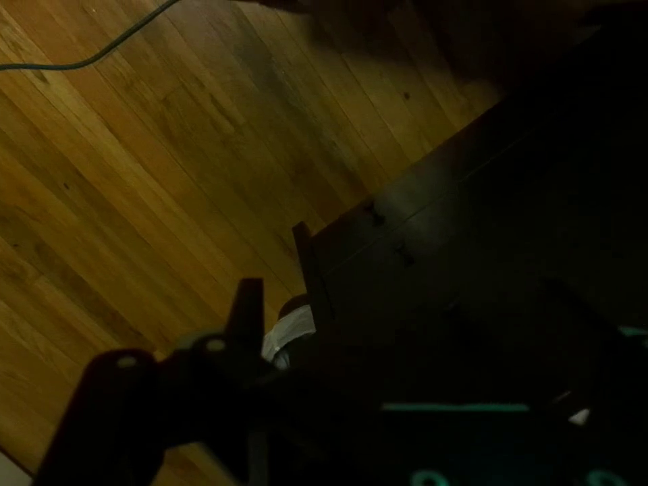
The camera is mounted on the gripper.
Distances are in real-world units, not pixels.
spatial distance point <77, 173> to point <326, 133>: 58.0 centimeters
spatial distance point <179, 272> to point <248, 111>: 44.1 centimeters
spatial distance point <471, 65> to point <256, 194>: 58.2 centimeters
point <326, 133> depth (from camera): 116.7 centimeters
depth at point <229, 143>: 113.7 centimeters
point <471, 65> distance to camera: 116.3 centimeters
sensor-to-point <179, 272> distance: 124.4 centimeters
estimated depth of point <256, 194>: 119.5 centimeters
